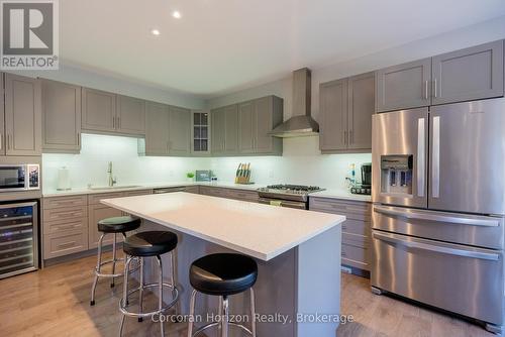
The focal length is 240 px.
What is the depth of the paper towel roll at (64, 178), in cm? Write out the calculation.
Opposite edges: (63, 166), (63, 190)
Real size: about 34.4 cm
Size in the image = 190 - 166 = 24 px
Distance from the camera = focal length * real size / size in the image = 240 * 34.4 / 24 = 344.0 cm
